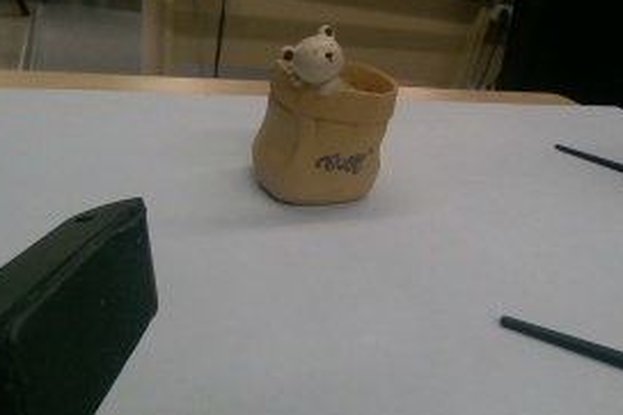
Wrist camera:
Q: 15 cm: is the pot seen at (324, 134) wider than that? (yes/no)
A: no
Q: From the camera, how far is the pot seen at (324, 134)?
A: around 28.7 cm
